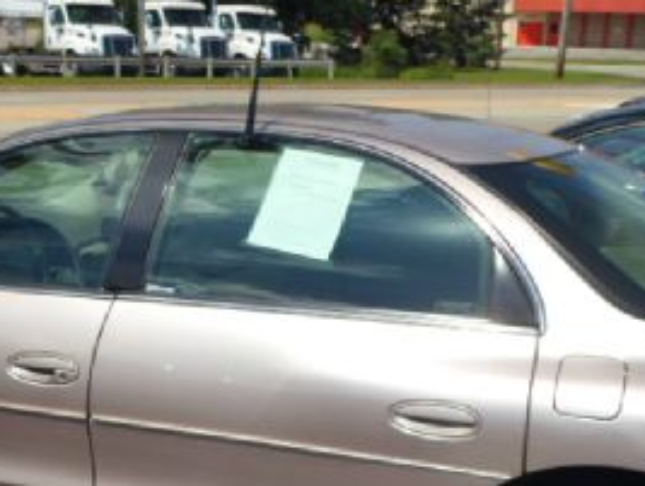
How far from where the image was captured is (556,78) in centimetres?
4284

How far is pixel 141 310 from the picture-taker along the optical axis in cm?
333

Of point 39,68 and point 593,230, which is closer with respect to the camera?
point 593,230

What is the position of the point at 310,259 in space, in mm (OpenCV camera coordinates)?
(-32, 45, 3280)

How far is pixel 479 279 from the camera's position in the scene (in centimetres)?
307

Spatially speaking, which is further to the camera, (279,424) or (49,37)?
(49,37)

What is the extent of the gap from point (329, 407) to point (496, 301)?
473 mm

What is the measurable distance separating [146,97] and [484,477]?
2543 centimetres

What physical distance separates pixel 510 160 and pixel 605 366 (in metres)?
0.77

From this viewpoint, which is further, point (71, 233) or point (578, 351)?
point (71, 233)

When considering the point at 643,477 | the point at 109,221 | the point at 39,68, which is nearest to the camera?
the point at 643,477

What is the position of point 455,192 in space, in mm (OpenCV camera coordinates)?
(332, -125, 3198)

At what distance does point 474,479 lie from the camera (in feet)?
9.48

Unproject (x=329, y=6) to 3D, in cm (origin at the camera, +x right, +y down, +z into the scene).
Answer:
(30, -1046, 5733)

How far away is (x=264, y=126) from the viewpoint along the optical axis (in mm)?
3564

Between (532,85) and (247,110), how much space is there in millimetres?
36842

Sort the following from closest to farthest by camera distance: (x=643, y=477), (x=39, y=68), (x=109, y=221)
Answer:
(x=643, y=477) < (x=109, y=221) < (x=39, y=68)

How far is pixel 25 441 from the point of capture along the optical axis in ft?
11.2

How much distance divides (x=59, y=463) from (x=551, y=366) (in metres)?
1.38

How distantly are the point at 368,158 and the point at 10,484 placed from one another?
134 cm

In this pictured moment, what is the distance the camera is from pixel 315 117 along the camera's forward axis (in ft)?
12.0

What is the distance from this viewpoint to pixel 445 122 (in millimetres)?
3834

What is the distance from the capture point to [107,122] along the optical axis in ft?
12.3
